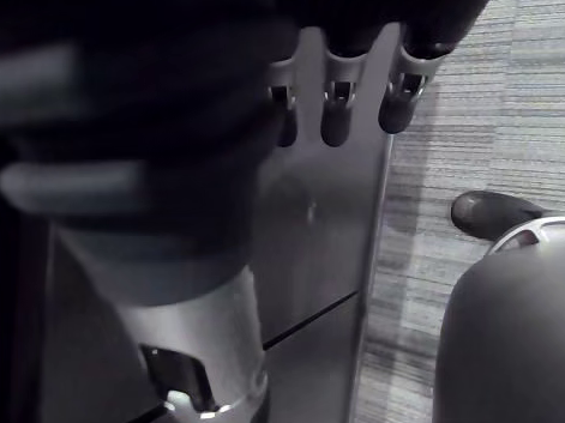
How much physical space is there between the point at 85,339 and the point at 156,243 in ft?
0.191

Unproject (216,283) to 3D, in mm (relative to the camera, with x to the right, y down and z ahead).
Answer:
(-11, 12, 60)

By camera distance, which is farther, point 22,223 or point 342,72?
point 342,72

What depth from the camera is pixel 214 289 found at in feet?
0.198

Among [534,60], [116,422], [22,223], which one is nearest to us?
[22,223]

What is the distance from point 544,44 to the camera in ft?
1.756

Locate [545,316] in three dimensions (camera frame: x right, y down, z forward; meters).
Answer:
(0.064, 0.026, 0.086)

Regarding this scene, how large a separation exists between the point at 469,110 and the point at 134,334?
2.065 feet

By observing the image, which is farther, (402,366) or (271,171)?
(402,366)

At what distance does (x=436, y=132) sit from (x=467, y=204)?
0.432 feet

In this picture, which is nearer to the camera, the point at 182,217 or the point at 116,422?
the point at 182,217

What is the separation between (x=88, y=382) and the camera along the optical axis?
96 millimetres

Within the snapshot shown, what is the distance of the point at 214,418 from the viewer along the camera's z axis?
70mm

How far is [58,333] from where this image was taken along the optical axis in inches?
3.42

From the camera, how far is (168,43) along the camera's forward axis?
0.046 m

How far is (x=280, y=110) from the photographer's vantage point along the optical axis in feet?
0.223

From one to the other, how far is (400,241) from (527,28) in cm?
36.6

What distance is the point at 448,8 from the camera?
84mm

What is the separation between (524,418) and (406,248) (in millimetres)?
556

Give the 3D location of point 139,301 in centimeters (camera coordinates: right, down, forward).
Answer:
(-2.4, 1.5, 5.9)

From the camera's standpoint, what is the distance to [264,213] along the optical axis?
19.2cm

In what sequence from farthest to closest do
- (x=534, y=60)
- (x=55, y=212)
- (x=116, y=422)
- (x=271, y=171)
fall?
1. (x=534, y=60)
2. (x=271, y=171)
3. (x=116, y=422)
4. (x=55, y=212)

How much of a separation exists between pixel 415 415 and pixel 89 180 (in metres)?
0.678
